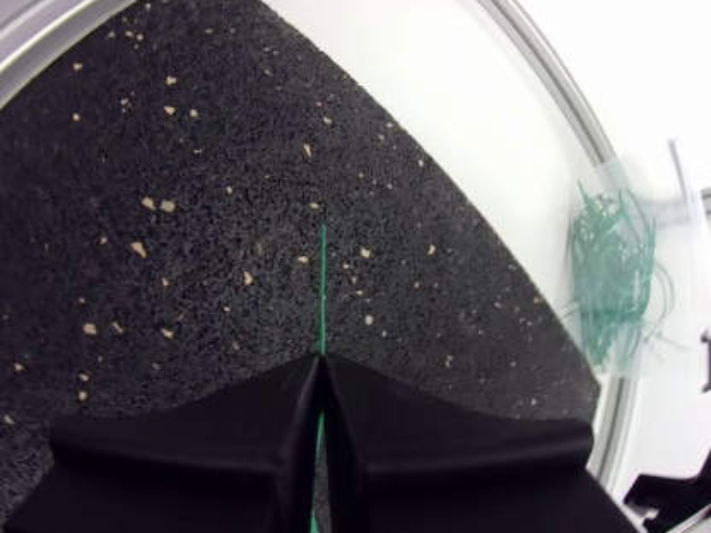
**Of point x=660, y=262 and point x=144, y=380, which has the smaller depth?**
point x=144, y=380

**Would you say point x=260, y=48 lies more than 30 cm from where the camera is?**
no

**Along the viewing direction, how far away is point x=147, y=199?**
roughly 14.7 cm

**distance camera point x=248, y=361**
roughly 16.4 cm

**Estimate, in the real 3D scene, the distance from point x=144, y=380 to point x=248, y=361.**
roughly 4.7 cm

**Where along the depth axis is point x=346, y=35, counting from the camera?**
roughly 24.8 cm

